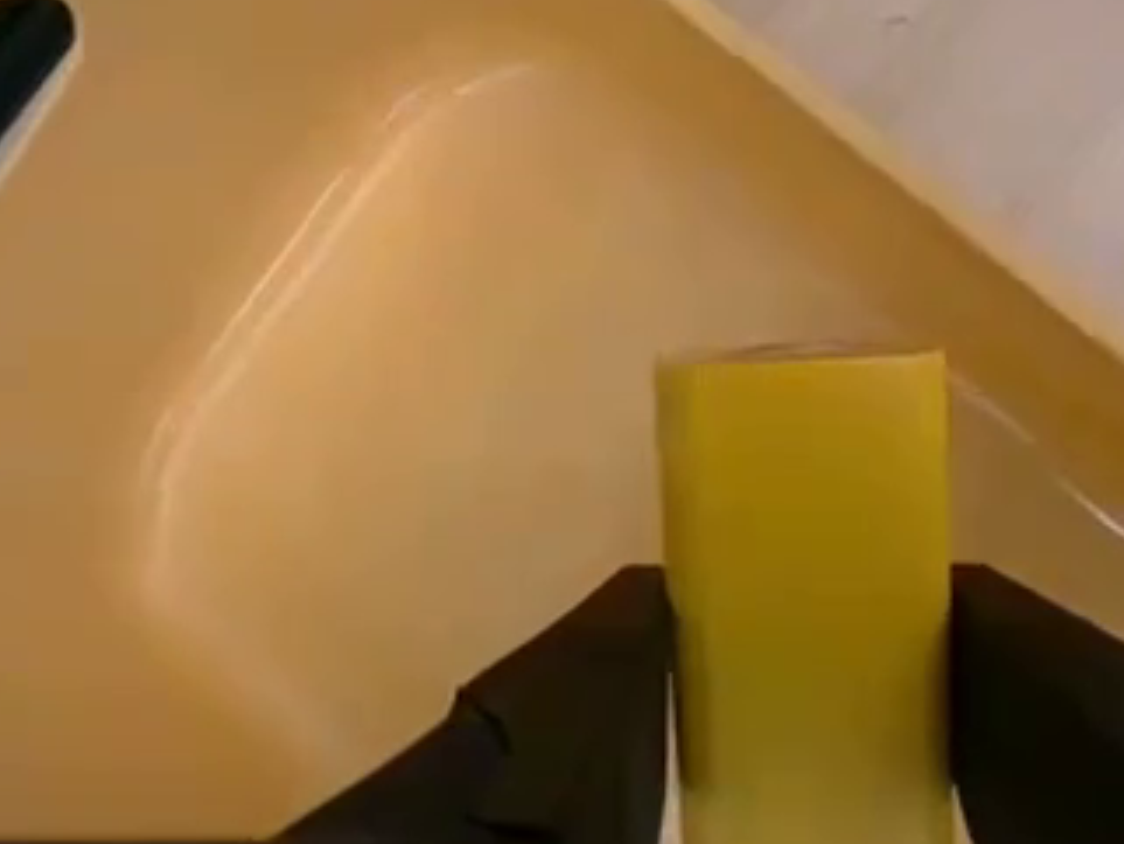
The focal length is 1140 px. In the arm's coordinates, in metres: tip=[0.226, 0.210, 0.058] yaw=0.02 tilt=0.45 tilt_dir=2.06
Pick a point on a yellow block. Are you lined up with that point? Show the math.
Yellow block: at (800, 583)
Going straight down, the gripper lands at: (818, 604)
Offset right in the picture ≈ 0.000 m
Offset up in the picture ≈ 0.004 m
Picture right, in the arm's axes = (cos(yaw), sin(yaw)) = (cos(0.02), sin(0.02)) = (1.000, 0.020)
Picture up, in the arm's axes = (-sin(yaw), cos(yaw)) = (-0.020, 1.000)
Move = offset right * picture right + offset up * picture up = 0.000 * (1.000, 0.020) + 0.004 * (-0.020, 1.000) = (0.000, 0.004) m
Target = tip + move = (0.226, 0.210) + (0.000, 0.004) = (0.226, 0.214) m
Distance to move = sqrt(0.000^2 + 0.004^2) = 0.004 m
Lined up (within 0.02 m)? 0.004 < 0.02, so yes
